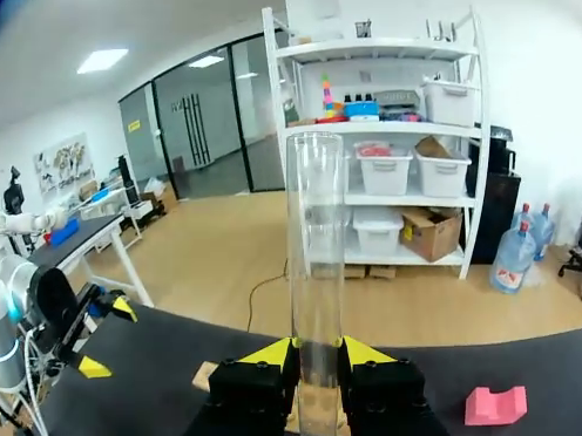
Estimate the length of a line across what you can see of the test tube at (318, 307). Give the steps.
True span ≈ 2.0 cm
Edge pixels: (291, 308), (340, 307)
Apparent span = √((340 − 291)² + (308 − 307)²) = 49 px
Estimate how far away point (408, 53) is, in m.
1.099
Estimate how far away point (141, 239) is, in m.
2.650
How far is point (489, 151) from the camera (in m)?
1.352
